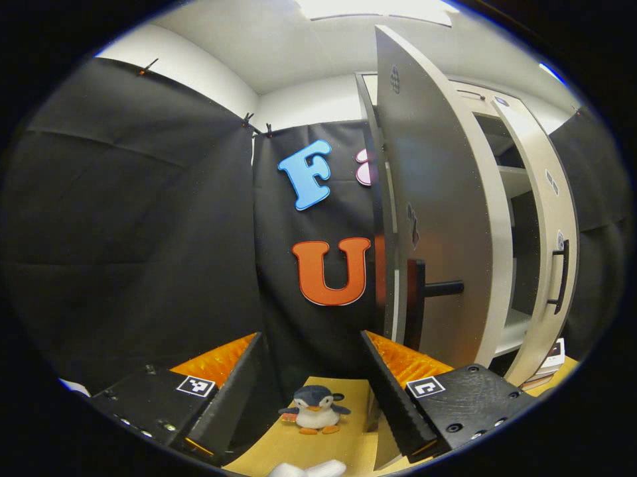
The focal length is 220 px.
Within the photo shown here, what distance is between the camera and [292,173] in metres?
0.945

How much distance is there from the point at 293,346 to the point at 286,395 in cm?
38.9

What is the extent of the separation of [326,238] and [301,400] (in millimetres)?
700

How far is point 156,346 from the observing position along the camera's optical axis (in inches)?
15.75

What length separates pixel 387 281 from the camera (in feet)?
1.017

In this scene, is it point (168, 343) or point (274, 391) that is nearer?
point (168, 343)

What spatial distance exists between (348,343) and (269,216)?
73.2 cm

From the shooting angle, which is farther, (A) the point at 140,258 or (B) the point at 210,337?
(B) the point at 210,337

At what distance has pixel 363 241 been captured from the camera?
2.809ft

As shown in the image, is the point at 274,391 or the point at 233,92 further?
the point at 233,92

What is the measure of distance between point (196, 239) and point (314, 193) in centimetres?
54.3

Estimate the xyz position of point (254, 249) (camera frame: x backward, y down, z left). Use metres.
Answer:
(-0.851, 0.051, 0.266)

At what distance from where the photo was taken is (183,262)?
553 mm

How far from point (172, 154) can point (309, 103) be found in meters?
1.436

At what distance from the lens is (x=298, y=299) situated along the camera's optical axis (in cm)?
87.4

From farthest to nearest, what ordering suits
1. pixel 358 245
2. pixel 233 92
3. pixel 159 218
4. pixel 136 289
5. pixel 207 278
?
1. pixel 233 92
2. pixel 358 245
3. pixel 207 278
4. pixel 159 218
5. pixel 136 289

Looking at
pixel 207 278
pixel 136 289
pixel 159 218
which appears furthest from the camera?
pixel 207 278

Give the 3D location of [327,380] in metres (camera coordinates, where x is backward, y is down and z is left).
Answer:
(-0.737, 0.710, -0.043)

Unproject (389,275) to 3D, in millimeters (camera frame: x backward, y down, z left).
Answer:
(-309, 64, -110)

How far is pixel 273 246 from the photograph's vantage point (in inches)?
35.47

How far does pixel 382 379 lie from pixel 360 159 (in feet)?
3.170

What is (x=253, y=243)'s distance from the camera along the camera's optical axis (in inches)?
33.45

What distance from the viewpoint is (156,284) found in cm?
46.0
